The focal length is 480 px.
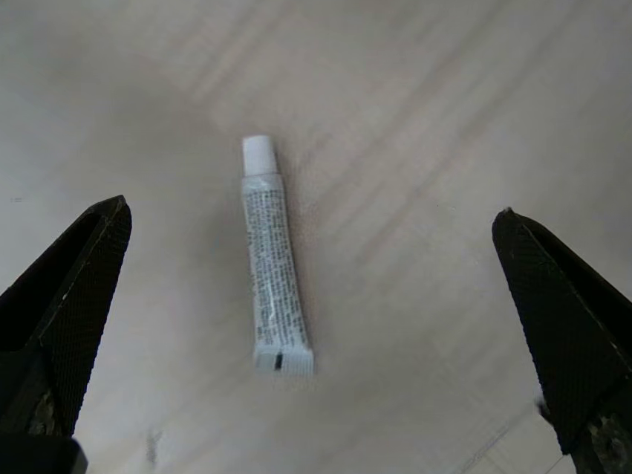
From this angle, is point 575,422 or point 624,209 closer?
point 575,422

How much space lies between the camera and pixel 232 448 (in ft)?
0.47

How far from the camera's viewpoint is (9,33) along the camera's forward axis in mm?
160

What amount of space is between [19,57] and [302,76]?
102mm

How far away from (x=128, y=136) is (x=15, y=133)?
42 millimetres

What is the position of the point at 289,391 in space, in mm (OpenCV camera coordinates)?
(-9, 47, 146)

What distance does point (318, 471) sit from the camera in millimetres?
145

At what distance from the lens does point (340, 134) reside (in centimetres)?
15.0

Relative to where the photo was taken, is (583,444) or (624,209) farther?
(624,209)

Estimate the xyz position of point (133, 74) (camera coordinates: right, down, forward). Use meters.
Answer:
(-0.062, -0.055, 0.156)

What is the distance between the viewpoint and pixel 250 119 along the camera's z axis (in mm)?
152

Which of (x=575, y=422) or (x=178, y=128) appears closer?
(x=575, y=422)

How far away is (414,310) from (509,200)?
0.139ft

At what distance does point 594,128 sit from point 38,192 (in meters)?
0.18

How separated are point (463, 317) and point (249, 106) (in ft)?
0.30

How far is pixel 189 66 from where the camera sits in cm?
15.5

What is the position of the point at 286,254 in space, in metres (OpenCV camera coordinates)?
(-0.009, 0.005, 0.147)

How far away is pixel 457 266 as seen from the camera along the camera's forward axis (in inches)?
5.73

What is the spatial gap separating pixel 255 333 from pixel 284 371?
0.01 metres

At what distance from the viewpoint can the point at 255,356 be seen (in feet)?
0.48

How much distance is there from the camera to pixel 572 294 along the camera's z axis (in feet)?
0.31
